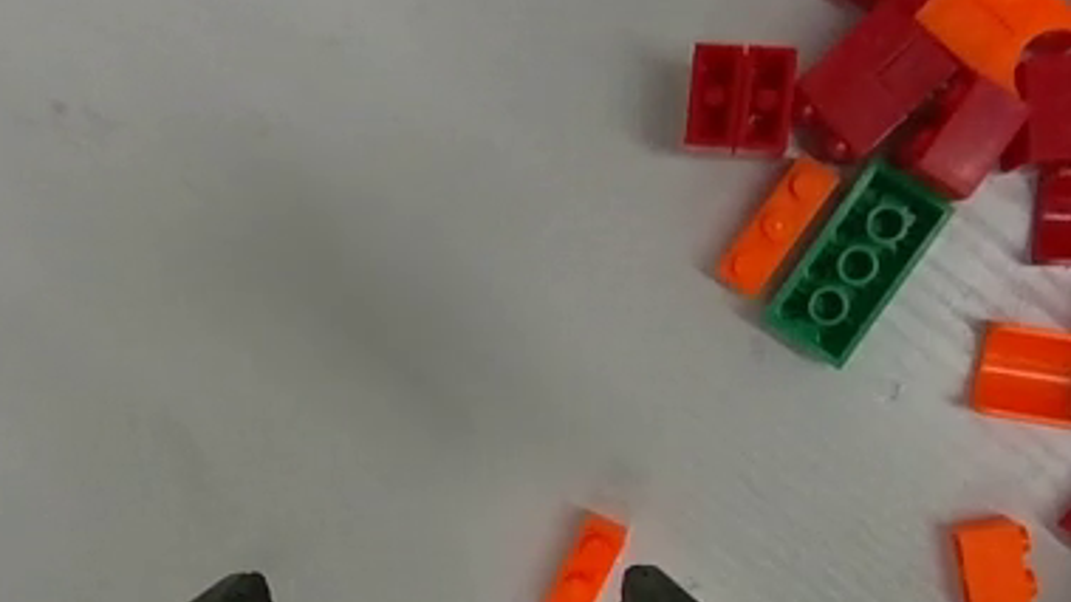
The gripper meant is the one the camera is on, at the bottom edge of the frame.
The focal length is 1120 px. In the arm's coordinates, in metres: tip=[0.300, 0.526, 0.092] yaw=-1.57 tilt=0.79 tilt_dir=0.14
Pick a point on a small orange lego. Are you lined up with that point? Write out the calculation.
Small orange lego: at (580, 577)
Going straight down, the gripper lands at: (502, 520)
Error right in the image ~ 0.015 m
Error up in the image ~ -0.010 m
Image right, in the arm's axes = (cos(yaw), sin(yaw)) = (cos(-1.57), sin(-1.57)) = (0.001, -1.000)
Image up, in the arm's axes = (-sin(yaw), cos(yaw)) = (1.000, 0.001)
Move = error right * image right + error up * image up = 0.015 * (0.001, -1.000) + (-0.010) * (1.000, 0.001) = (-0.010, -0.015) m
Target = tip + move = (0.300, 0.526) + (-0.010, -0.015) = (0.290, 0.511) m
Length of the move = sqrt((-0.010)**2 + (-0.015)**2) = 0.018 m
Lined up (within 0.02 m)? 0.018 < 0.02, so yes
